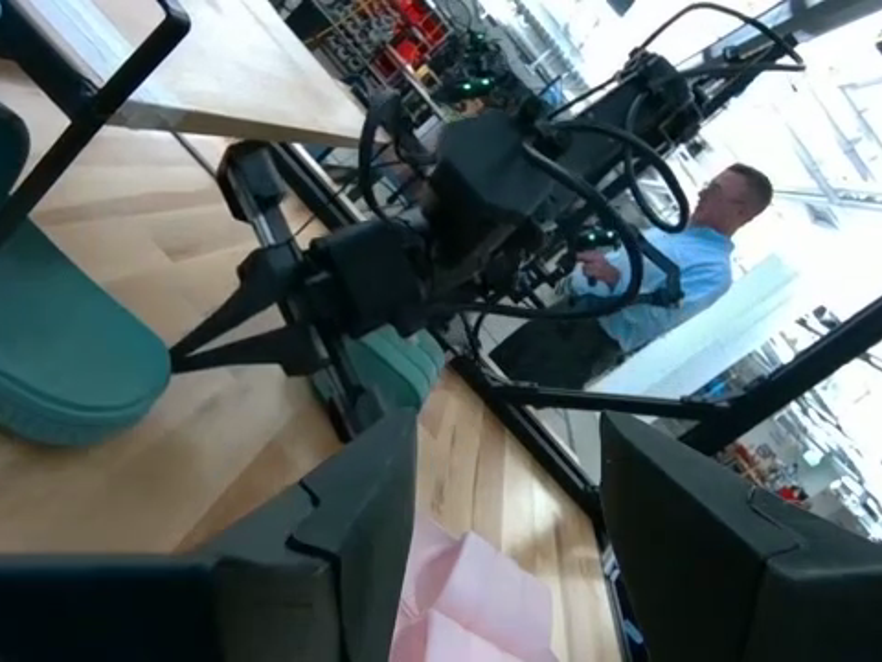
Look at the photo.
- Which direction along each gripper axis, and how far, to get the fingertips on the black metal bar at (168, 35)? Round it.
- left: 9 cm, then up: 8 cm, then forward: 8 cm
